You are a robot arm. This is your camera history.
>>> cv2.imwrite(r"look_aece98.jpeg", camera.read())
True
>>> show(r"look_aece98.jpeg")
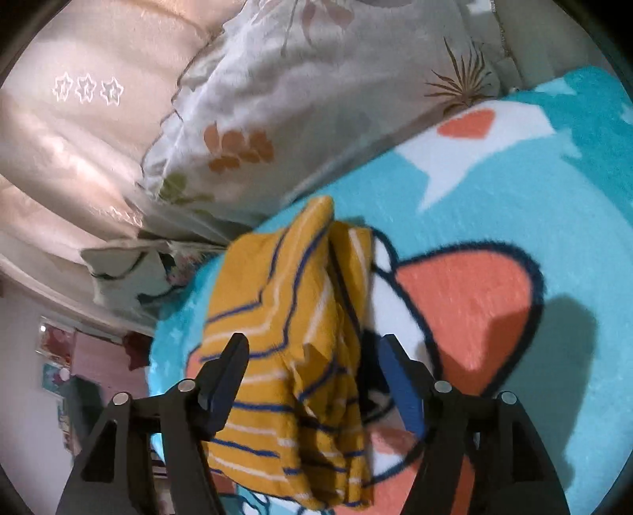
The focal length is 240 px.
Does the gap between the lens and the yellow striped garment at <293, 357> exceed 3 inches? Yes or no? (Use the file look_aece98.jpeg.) yes
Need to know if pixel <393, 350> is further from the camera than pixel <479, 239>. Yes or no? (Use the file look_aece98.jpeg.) no
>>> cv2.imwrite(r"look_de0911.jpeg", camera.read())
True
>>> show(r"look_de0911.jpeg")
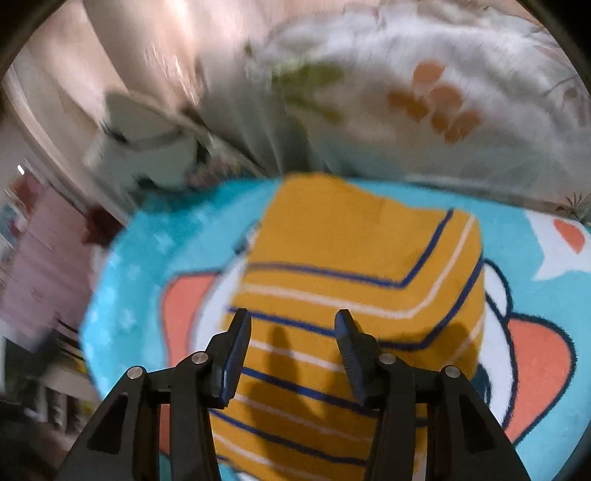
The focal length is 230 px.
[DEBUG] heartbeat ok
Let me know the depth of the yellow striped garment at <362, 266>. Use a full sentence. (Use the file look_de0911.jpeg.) The z-distance from the camera to the yellow striped garment at <362, 266> is 6.6 inches.
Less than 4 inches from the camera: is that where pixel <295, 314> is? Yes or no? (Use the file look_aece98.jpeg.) no
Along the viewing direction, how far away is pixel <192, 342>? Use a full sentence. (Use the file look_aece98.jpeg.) Judging by eye, pixel <192, 342> is 17.0 inches from the camera.
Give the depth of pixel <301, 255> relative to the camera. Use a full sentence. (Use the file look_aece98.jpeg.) Relative to the camera, pixel <301, 255> sits at a depth of 7.6 inches.
